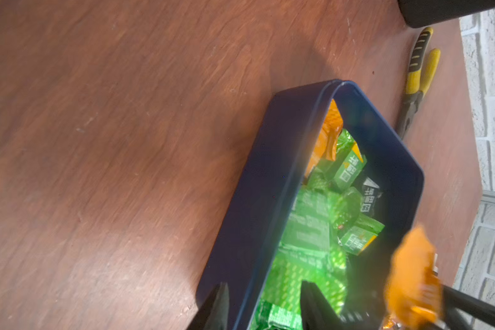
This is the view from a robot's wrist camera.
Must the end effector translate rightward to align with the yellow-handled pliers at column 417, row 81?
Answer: yes
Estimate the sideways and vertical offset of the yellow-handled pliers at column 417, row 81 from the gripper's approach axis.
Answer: right by 20.4 centimeters / up by 5.6 centimeters
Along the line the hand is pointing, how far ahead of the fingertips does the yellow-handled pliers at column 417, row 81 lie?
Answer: 24.4 centimeters
